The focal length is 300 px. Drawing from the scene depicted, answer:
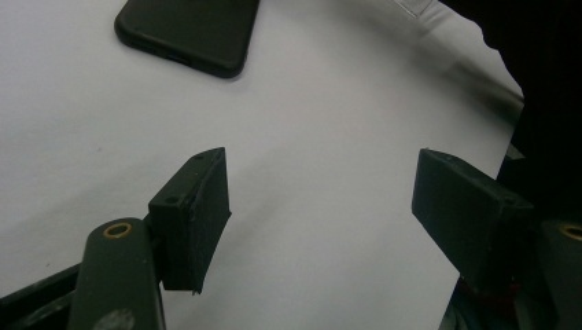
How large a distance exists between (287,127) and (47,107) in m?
0.125

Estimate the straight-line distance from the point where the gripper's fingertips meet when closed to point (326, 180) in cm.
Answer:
7.3

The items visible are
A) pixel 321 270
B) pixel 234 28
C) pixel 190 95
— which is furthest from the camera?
pixel 234 28

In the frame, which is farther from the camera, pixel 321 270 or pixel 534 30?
pixel 534 30

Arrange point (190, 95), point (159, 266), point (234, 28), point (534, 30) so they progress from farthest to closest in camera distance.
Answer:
point (534, 30)
point (234, 28)
point (190, 95)
point (159, 266)

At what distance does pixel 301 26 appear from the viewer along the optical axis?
0.824 feet

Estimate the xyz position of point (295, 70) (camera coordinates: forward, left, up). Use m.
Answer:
(0.222, -0.003, 0.070)

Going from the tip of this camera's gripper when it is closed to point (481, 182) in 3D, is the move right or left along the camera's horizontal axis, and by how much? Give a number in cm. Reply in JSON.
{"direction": "right", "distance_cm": 4.0}

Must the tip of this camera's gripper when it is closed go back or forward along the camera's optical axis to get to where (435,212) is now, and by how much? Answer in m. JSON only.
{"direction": "back", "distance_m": 0.018}

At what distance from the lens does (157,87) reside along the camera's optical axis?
0.170 meters

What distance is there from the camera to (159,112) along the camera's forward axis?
16.3 centimetres

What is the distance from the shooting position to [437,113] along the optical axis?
10.48 inches

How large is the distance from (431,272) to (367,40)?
0.686 feet

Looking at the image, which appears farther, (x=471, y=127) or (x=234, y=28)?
(x=471, y=127)

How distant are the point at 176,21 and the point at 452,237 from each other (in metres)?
0.192

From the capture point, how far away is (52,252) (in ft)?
0.380

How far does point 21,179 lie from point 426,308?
20.8cm

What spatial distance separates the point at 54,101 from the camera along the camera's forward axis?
0.144 meters

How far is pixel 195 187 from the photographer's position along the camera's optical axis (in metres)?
0.074

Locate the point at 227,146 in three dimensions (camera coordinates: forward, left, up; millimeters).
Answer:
(169, 36, 11)

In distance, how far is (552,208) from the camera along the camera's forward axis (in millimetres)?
266

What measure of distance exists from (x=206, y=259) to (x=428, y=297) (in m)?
0.147

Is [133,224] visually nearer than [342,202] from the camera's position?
Yes

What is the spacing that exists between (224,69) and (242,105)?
0.025 m

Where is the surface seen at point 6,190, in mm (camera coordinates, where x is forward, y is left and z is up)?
(120, 116, -10)

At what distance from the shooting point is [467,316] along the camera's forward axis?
18.3 centimetres

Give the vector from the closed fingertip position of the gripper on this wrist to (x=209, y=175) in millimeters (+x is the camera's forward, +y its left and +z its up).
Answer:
(-29, 32, -1)
